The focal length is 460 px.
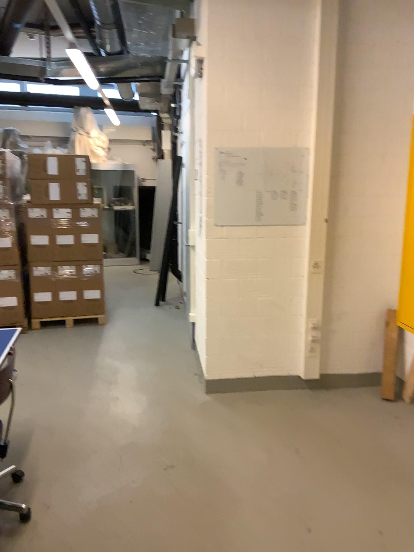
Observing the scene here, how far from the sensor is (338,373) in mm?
3621

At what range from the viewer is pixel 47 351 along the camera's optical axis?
436 cm

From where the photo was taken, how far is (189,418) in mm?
3131

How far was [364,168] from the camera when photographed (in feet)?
10.9

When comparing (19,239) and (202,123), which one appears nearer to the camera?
(202,123)

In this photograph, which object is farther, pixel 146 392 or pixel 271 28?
pixel 146 392

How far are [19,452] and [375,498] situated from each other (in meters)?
2.00

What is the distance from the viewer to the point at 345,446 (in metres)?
2.80

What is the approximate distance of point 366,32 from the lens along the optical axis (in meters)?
3.16

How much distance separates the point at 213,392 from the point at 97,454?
1060mm

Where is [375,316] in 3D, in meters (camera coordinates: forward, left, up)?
(3.56, -1.31, -0.36)

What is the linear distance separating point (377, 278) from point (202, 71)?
1973 millimetres

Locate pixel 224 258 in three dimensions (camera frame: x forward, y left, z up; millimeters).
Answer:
(3326, -131, 81)

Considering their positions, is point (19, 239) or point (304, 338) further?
point (19, 239)

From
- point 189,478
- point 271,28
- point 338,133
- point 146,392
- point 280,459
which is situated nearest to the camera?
point 189,478

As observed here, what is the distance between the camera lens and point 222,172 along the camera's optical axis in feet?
10.5

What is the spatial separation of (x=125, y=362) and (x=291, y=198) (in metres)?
2.07

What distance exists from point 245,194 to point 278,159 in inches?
13.0

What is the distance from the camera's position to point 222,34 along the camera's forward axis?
3.05 meters

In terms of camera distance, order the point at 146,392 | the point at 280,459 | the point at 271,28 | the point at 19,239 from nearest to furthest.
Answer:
the point at 280,459 < the point at 271,28 < the point at 146,392 < the point at 19,239

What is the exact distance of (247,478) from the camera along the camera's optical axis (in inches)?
97.5

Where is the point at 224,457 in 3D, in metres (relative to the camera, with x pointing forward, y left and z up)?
(2.68, -0.11, -1.09)

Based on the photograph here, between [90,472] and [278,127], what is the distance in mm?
2488
